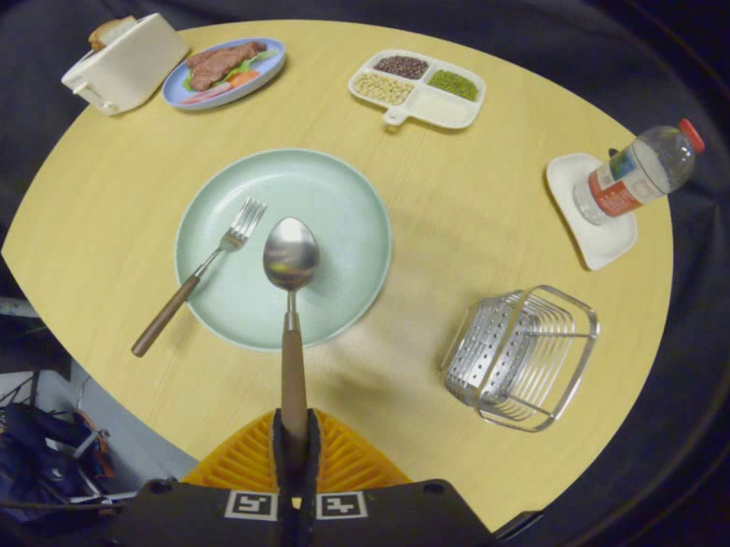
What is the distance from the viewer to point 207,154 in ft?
0.984

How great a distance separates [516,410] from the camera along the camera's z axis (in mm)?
244

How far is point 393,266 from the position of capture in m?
0.273

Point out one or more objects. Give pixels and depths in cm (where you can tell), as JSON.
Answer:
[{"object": "water bottle", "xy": [635, 172]}, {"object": "fork", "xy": [201, 273], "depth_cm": 24.3}, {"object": "toaster", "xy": [127, 65]}, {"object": "pale green plate", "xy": [346, 219], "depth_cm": 27.6}, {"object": "round wooden table", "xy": [113, 219], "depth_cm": 27.9}, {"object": "spoon", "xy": [290, 261]}]

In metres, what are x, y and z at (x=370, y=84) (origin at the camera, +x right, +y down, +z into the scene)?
(0.022, -0.281, 0.317)

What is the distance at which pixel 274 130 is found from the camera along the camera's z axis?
1.009ft

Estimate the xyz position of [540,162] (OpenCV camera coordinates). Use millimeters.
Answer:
(230, -157, 306)

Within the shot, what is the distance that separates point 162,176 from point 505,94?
504 mm

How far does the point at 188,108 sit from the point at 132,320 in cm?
33.0

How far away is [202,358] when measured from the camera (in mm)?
249

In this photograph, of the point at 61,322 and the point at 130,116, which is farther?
the point at 130,116

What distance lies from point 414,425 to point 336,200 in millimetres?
254

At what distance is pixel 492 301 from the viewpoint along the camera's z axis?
0.704ft

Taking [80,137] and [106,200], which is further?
[80,137]

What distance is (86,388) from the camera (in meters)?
0.951

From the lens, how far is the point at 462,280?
10.70 inches

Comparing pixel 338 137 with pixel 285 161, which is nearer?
pixel 285 161

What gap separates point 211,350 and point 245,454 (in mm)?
195
